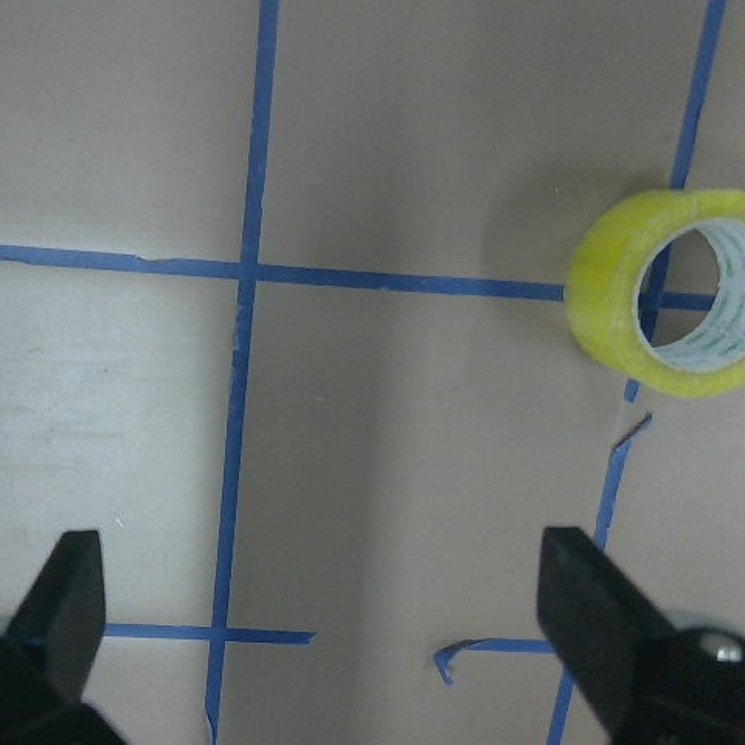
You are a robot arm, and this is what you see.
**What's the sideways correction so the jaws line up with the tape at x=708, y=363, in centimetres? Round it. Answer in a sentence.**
The lateral shift required before the jaws line up with the tape is 22 cm to the right.

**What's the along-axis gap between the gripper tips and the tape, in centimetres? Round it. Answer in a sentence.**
To be level with the tape, the gripper must still advance 24 cm.

